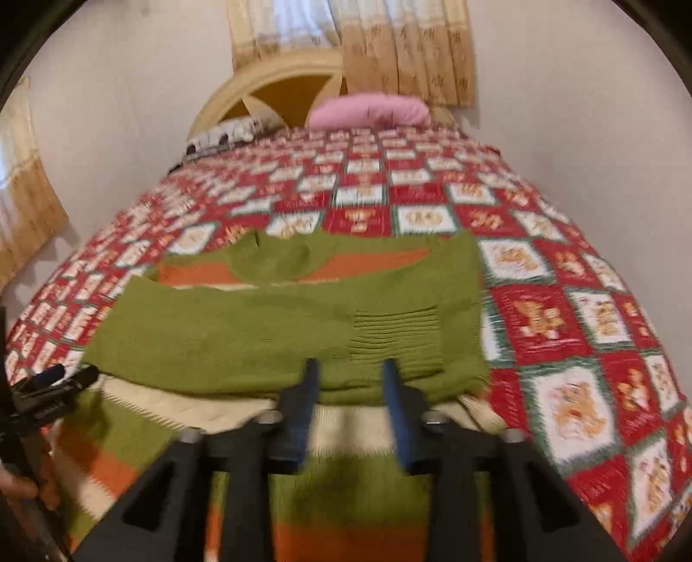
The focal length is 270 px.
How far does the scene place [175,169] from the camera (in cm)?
151.4

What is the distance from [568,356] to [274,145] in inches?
45.50

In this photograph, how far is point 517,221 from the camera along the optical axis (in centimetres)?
32.0

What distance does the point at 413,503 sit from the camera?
10.5 cm

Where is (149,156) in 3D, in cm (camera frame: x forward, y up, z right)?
(147.5, 115.5, -160.6)

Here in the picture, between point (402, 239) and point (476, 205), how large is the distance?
16.6 centimetres

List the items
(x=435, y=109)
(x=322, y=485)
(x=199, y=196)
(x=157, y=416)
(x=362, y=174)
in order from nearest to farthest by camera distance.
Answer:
(x=322, y=485), (x=157, y=416), (x=362, y=174), (x=199, y=196), (x=435, y=109)

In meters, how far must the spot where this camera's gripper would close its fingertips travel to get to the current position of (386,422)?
0.04

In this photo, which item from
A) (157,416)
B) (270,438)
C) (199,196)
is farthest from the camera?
(199,196)

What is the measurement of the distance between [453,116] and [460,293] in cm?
165.5

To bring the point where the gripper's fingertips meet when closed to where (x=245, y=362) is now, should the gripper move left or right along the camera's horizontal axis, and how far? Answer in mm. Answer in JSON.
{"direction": "left", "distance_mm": 73}

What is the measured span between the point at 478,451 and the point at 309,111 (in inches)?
68.45

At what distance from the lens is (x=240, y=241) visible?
32.2 cm

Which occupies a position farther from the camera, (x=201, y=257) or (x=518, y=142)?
(x=518, y=142)

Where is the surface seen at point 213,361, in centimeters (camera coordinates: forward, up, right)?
(17.6, -4.6, -9.9)

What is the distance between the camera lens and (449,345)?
0.16 meters

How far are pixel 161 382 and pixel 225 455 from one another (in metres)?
0.16

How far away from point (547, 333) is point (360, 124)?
109.4 cm

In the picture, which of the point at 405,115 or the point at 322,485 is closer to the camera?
the point at 322,485

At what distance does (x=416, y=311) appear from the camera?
19.0cm

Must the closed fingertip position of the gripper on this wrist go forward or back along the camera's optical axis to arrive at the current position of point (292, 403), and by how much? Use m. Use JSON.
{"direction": "back", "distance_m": 0.042}

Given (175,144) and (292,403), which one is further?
(175,144)

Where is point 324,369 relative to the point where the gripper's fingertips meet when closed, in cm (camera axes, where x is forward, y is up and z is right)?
(3.8, -0.9, -1.6)

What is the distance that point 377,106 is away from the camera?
90.7 cm

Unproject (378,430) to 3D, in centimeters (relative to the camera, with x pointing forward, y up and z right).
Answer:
(14.1, -7.6, 1.8)

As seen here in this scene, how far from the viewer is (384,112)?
0.91 metres

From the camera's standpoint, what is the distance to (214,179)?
69.4 cm
